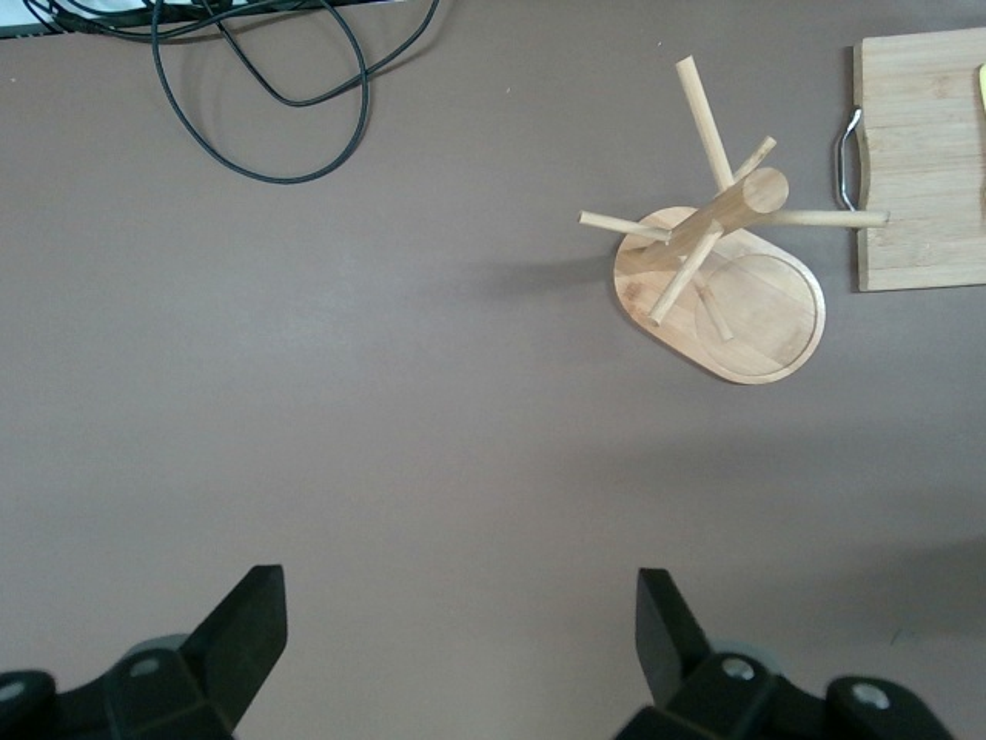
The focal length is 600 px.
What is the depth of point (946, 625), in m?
0.611
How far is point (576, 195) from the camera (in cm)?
60.0
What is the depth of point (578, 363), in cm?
61.1
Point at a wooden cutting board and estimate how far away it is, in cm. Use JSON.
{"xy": [922, 137], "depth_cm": 56.6}
